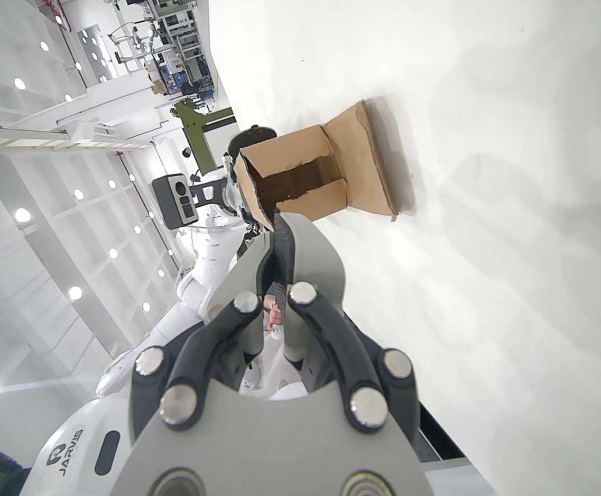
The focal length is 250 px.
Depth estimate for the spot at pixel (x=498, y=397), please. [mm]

152 mm

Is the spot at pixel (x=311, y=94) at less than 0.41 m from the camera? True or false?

True

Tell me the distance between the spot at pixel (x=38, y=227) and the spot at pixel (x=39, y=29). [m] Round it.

4.04 m

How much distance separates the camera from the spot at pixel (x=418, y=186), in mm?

138 mm

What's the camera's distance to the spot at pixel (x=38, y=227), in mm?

3648 mm

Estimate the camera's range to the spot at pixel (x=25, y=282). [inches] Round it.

131 in

